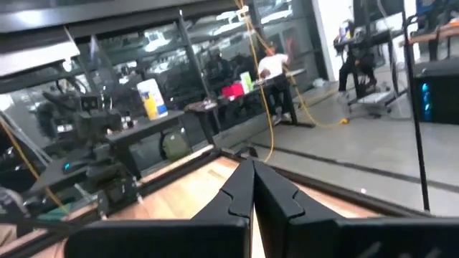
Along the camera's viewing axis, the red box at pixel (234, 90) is 288.5 cm out.
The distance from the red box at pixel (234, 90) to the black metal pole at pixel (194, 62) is 151.7 cm.
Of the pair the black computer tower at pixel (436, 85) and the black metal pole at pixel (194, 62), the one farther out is the black metal pole.
